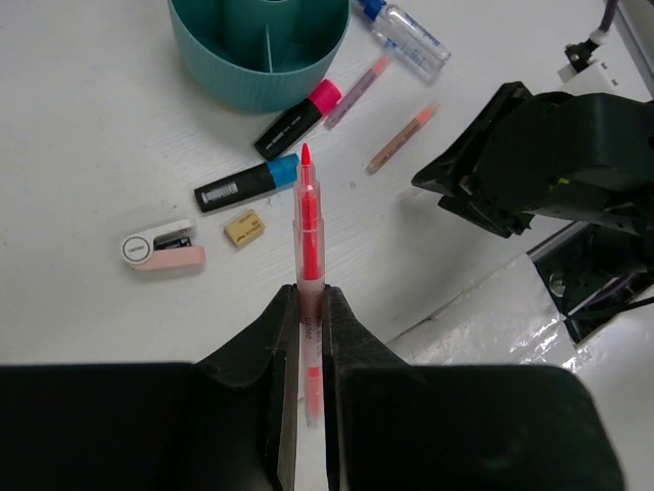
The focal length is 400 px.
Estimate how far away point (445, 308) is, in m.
0.427
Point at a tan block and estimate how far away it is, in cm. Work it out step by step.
Pixel: (243, 227)
Edge pixels: (229, 238), (260, 218)
Size in the image = √((260 − 229)² + (238 − 218)²) = 37 px
Actual size ≈ 3.4 cm
Depth = focal length × actual size / size in the image = 400 × 3.4 / 37 = 36.8 cm
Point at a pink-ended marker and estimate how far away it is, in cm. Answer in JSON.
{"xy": [296, 116], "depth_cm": 39.4}
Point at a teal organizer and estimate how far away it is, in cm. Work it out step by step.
Pixel: (261, 51)
Edge pixels: (180, 56), (334, 56)
Size in the image = 334 − 180 = 154 px
Actual size ≈ 13.0 cm
Depth = focal length × actual size / size in the image = 400 × 13.0 / 154 = 33.8 cm
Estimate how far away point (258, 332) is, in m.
0.097
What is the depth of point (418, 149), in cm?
44.3
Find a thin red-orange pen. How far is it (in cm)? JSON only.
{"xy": [307, 221], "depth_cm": 12.3}
